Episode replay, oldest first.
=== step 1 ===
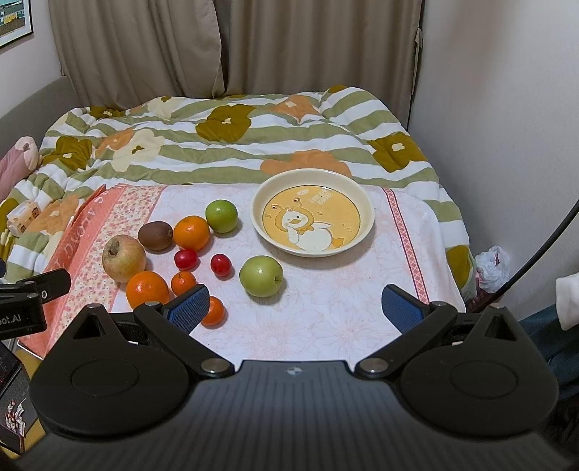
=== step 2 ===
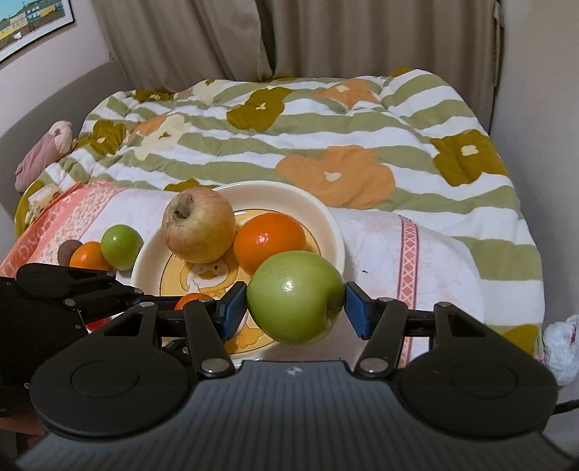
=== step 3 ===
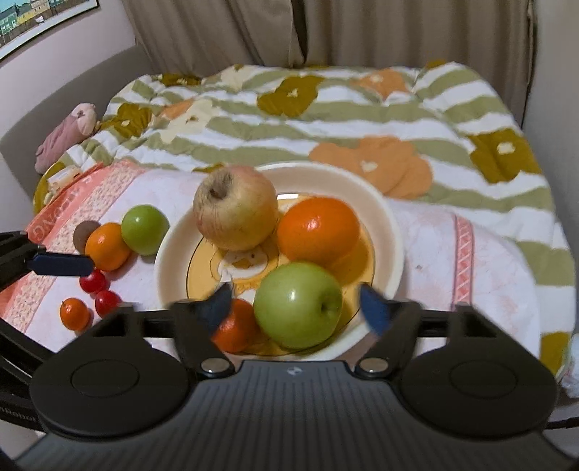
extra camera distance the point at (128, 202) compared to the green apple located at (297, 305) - 8.0 inches
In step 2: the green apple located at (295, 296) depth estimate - 4.5 inches
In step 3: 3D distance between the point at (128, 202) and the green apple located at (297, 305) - 12.8 inches
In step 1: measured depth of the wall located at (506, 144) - 25.3 inches
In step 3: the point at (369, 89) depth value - 31.2 inches
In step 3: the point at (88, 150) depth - 34.6 inches
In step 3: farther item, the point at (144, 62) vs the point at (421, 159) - The point at (144, 62)
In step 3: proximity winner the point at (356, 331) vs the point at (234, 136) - The point at (356, 331)
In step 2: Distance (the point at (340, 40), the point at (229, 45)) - 19.9 inches
